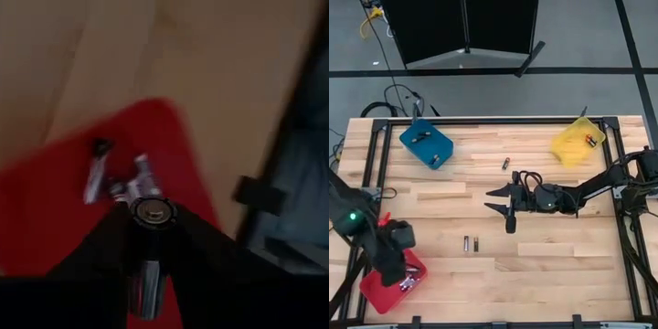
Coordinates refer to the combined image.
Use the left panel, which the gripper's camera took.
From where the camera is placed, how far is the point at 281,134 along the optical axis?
0.304 meters

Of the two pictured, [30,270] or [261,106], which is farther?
[261,106]

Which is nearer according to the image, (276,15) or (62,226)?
(62,226)

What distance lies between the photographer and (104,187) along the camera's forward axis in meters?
0.226

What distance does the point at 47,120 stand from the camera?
201mm

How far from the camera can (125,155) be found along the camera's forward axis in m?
0.231

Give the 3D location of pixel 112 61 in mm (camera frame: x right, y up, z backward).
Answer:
(-39, 77, -217)

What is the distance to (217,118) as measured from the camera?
26.8 cm

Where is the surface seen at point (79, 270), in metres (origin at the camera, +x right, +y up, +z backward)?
(-0.017, -0.022, -0.058)

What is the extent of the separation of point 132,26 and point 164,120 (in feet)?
0.248

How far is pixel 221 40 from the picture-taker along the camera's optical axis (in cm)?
25.8

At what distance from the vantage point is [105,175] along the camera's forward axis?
0.740ft

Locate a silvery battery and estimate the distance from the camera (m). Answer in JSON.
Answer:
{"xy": [148, 261], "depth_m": 0.089}

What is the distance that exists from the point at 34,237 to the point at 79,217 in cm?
3.7

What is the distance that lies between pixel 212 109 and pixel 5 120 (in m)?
0.167

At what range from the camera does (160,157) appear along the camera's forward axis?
0.807ft

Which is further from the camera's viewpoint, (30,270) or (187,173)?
(187,173)

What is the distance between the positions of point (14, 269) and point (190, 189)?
15.6cm

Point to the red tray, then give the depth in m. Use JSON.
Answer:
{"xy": [37, 210], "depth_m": 0.208}
